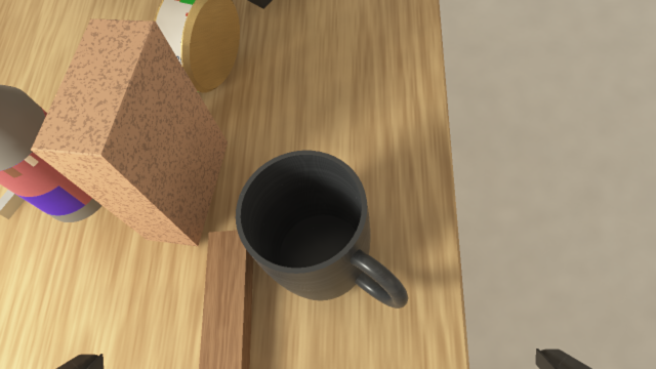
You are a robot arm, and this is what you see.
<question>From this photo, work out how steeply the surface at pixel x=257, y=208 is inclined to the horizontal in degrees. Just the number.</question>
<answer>89</answer>
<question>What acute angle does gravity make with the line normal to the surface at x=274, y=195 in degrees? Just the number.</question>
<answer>88</answer>
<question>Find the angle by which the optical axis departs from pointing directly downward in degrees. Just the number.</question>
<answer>27</answer>
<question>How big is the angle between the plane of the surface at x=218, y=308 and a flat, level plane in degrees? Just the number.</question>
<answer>0</answer>
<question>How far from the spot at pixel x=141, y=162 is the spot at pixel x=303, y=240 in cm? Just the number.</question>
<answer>13.2</answer>
